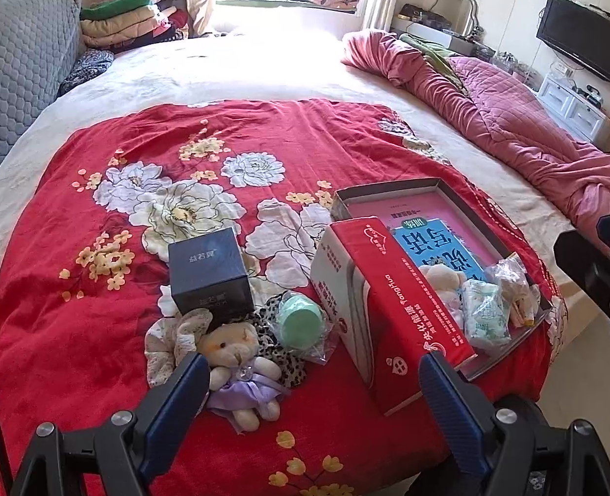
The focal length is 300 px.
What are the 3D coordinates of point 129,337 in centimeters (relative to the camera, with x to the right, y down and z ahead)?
(-18.7, 9.0, 27.0)

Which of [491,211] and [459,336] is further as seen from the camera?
[491,211]

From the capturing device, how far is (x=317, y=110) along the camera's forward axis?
0.677 meters

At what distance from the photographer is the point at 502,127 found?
69.9cm

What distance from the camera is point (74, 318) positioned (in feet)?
0.874

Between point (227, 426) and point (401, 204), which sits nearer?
point (227, 426)

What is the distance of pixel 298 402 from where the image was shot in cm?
25.3

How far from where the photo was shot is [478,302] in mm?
292

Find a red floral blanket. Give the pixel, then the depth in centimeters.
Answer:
(123, 322), 27.9 centimeters

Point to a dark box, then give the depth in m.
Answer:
[209,273], 0.271 m

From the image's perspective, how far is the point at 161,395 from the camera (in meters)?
0.081

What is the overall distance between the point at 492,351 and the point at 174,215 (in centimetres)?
44.9

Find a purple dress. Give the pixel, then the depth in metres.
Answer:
[241,366], 0.250 metres

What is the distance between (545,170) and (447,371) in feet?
2.755

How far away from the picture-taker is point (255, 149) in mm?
540

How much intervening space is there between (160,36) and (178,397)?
1990mm

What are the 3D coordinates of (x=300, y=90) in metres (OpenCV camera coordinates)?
(-0.016, -0.466, 0.801)

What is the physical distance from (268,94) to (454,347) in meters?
0.766

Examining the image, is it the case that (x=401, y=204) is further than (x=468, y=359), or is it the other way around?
(x=401, y=204)

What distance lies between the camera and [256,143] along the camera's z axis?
1.816 ft
